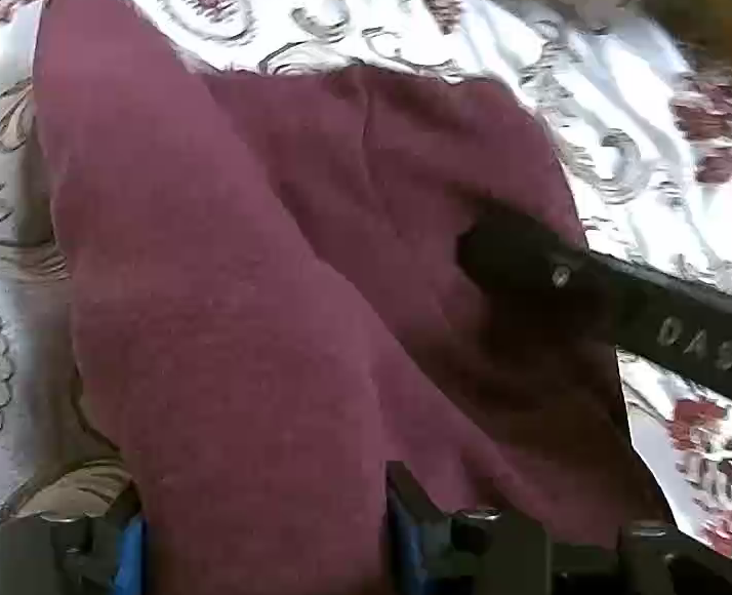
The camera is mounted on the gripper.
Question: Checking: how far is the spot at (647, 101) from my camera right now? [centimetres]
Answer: Roughly 49.5 centimetres.

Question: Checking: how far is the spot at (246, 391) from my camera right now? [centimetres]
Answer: Roughly 14.3 centimetres.

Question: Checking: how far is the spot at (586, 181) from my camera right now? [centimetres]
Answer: Roughly 45.8 centimetres.

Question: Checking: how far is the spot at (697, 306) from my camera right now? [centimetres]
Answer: Roughly 16.5 centimetres.

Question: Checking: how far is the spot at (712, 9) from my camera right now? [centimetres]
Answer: Roughly 56.7 centimetres.

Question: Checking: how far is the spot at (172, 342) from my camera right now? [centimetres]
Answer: Roughly 14.7 centimetres.

